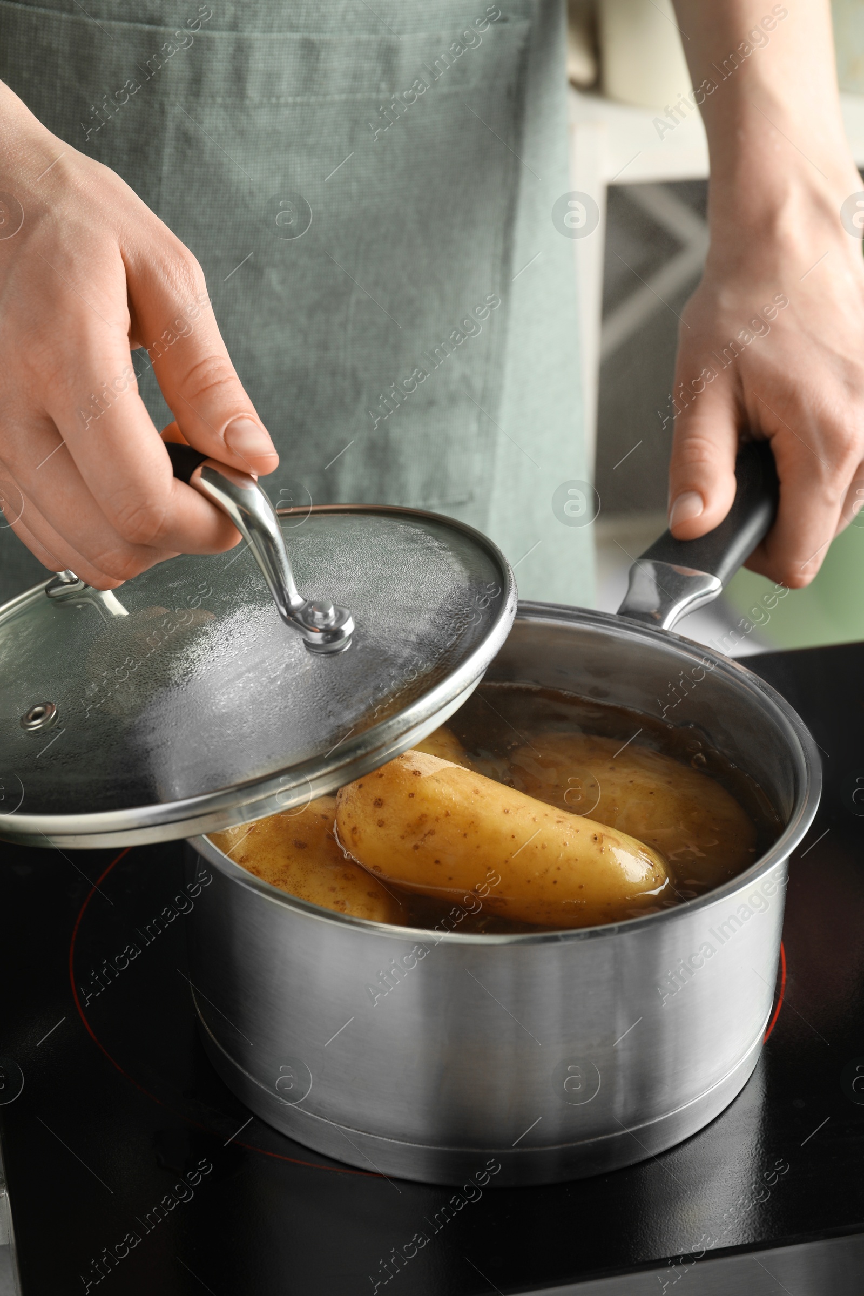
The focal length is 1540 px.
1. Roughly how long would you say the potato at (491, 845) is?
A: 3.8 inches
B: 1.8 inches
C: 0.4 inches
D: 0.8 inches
A
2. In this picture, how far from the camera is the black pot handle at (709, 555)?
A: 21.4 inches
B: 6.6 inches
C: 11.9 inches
A
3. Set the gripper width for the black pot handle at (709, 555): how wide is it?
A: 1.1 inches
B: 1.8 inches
A
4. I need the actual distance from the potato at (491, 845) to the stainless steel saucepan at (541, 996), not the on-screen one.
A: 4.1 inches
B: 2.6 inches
B
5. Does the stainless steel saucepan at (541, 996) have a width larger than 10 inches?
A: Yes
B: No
B
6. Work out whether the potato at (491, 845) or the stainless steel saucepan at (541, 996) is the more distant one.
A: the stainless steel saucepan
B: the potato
B
